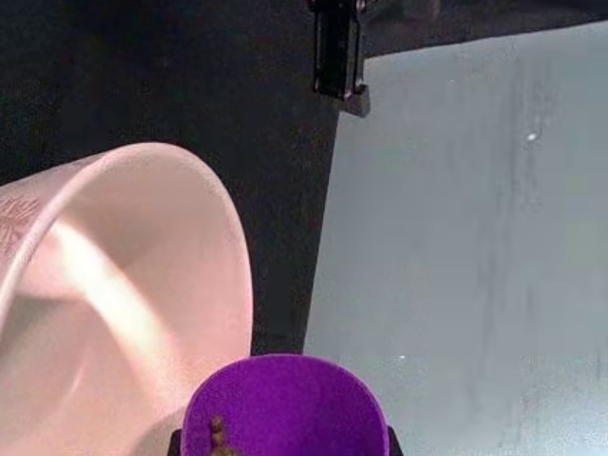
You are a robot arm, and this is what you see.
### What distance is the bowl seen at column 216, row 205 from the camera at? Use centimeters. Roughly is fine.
20 centimetres.

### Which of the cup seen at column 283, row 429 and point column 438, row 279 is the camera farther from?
Point column 438, row 279.

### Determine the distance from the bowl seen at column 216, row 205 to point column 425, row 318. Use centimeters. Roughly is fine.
63 centimetres.

